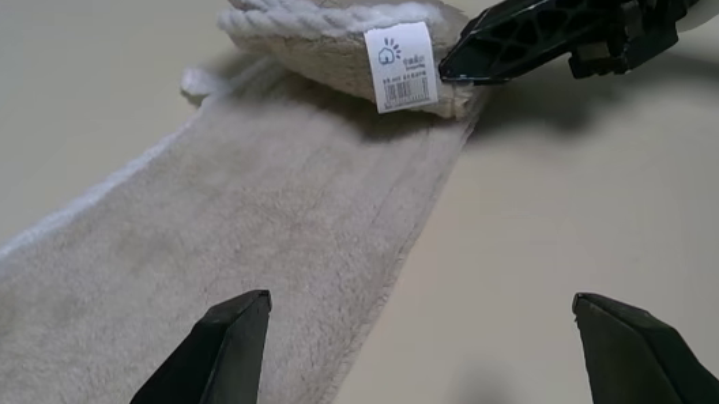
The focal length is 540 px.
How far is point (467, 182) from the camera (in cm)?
24.4
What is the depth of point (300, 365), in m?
0.17
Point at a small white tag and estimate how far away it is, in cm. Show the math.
Position in the image: (399, 65)
Edges: (395, 25), (411, 109)
Size in the image = sqrt((411 - 395)**2 + (109 - 25)**2) = 86 px
Actual size ~ 3.6 cm
Distance = focal length * actual size / size in the image = 540 * 3.6 / 86 = 22.6 cm
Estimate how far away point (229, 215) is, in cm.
21.7
